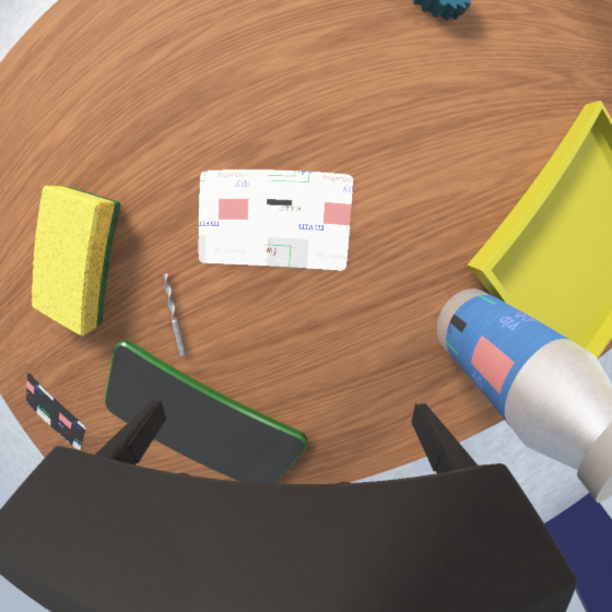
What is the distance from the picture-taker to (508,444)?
1.170m

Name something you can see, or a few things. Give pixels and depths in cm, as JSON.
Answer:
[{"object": "tray", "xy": [561, 239], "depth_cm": 15.2}, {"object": "bottle", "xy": [534, 383], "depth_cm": 8.3}, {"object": "card", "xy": [274, 218], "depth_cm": 15.8}, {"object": "sponge", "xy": [73, 256], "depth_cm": 14.1}, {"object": "phone", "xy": [201, 419], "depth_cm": 19.2}]

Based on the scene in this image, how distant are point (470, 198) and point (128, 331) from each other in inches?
9.44

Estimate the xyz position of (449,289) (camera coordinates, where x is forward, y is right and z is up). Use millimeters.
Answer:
(168, 89, 10)

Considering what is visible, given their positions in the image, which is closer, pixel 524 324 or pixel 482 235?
pixel 524 324

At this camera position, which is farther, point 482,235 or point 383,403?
point 383,403

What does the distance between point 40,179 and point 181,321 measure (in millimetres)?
167

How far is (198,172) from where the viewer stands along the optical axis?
15.1 cm

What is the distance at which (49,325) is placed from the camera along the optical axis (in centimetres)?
18.3

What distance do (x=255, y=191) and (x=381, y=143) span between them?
76 millimetres

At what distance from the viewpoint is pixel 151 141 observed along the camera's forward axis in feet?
0.474

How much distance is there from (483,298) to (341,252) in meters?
0.086

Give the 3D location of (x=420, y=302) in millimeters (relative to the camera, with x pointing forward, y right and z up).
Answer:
(171, 69, 2)

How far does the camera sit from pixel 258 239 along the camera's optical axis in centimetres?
16.2

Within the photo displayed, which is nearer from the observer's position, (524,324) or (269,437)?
(524,324)

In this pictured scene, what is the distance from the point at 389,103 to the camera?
13.7 cm

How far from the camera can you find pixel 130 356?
0.179 meters

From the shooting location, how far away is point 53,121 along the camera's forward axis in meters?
0.135
